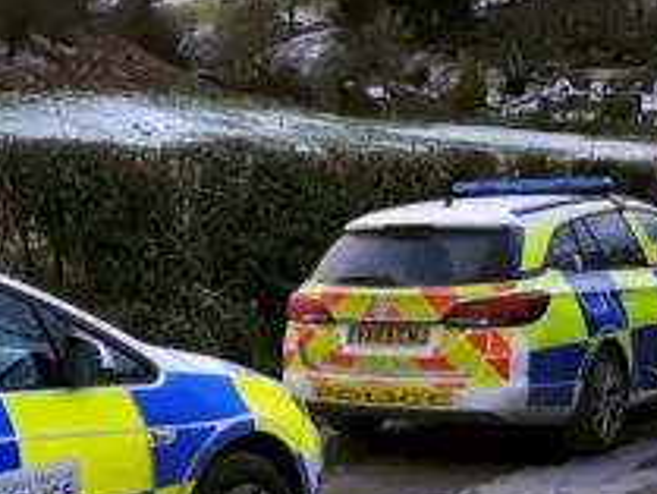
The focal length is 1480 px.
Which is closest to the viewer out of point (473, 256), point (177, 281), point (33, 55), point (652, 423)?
point (473, 256)

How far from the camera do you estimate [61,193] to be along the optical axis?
1090 cm

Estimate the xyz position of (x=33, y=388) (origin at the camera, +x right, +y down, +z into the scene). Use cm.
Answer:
(-91, 44, 450)

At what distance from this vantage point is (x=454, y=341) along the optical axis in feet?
26.7

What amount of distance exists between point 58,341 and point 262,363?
734 cm

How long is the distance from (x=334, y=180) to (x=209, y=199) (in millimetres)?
1517

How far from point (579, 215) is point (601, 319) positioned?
2.44ft

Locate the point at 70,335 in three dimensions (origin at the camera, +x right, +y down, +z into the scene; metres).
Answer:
(-0.83, 0.28, 4.69)

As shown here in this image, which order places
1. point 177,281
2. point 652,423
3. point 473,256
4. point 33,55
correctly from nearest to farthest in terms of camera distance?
point 473,256, point 652,423, point 177,281, point 33,55

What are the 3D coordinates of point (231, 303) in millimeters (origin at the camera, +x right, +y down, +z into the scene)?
(-793, 458, 11927)

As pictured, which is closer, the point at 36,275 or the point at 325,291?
the point at 325,291

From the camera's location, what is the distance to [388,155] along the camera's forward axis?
14107 mm

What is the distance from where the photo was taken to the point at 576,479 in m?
7.99

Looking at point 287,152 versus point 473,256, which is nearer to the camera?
point 473,256

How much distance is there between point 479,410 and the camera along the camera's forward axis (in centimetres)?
809

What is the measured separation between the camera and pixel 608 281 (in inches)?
353

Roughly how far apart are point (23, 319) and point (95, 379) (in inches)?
11.7

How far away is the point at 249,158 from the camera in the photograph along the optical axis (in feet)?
40.0

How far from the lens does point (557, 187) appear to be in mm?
9863

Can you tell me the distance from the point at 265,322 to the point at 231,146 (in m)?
1.50

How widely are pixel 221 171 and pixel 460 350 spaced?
14.3 feet

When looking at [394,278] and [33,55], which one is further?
[33,55]

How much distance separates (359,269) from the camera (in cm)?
850
